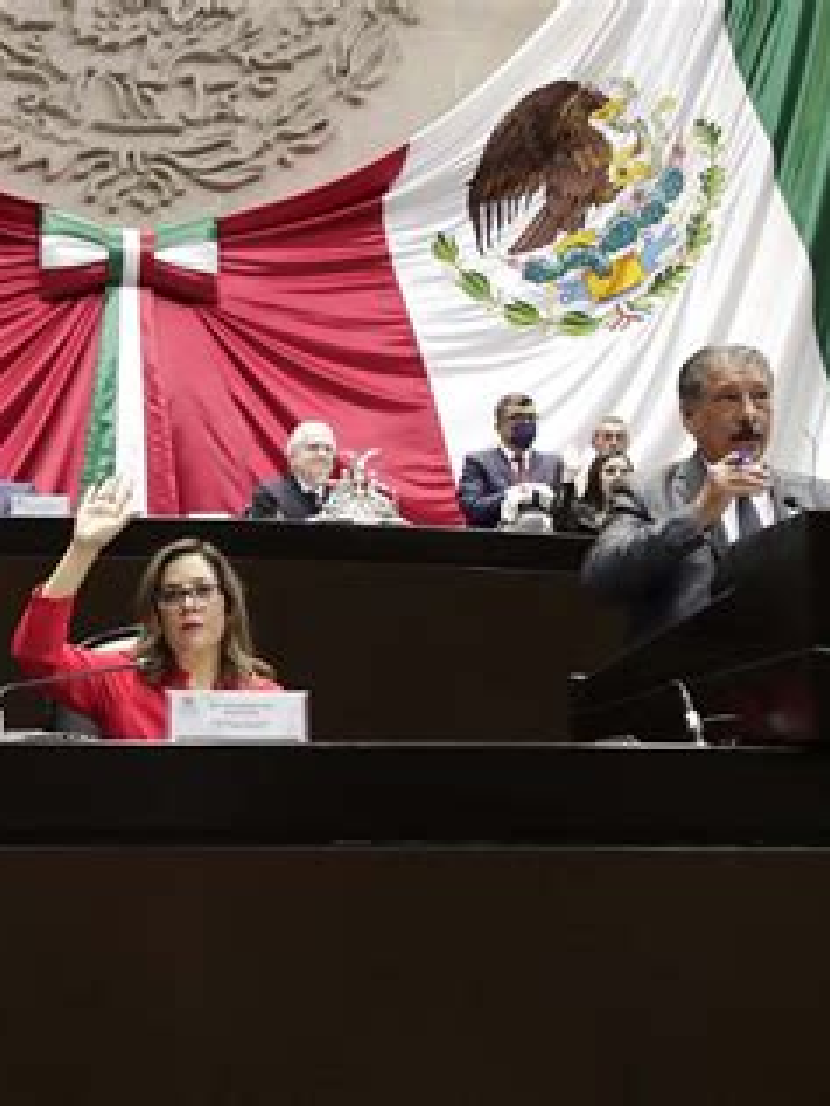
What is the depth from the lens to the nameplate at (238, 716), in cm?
231.2
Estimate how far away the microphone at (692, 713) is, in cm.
229.2
